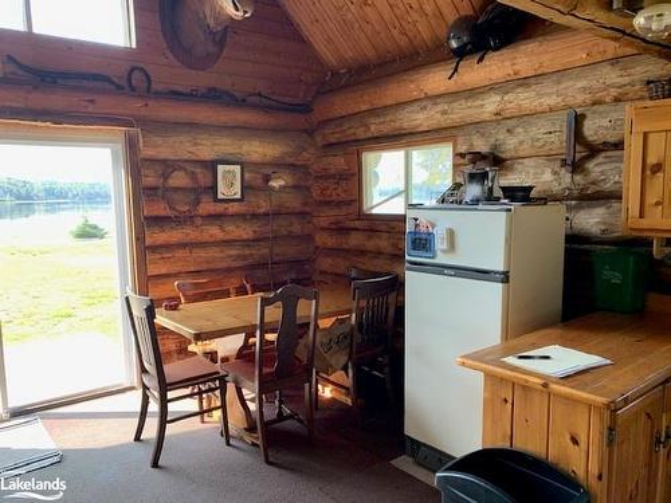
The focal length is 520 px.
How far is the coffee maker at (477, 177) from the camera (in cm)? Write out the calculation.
Edge pixels: (480, 151), (477, 203)
Real size ≈ 28.7 cm
Apparent size = sqrt((480 - 477)^2 + (203 - 151)^2) = 52 px
Distance = focal length * real size / apparent size = 520 * 28.7 / 52 = 287.0 cm
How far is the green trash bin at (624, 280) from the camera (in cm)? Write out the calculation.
Edge pixels: (621, 247), (621, 313)
Real size ≈ 34.8 cm
Apparent size = 313 - 247 = 66 px
Distance = focal length * real size / apparent size = 520 * 34.8 / 66 = 274.2 cm
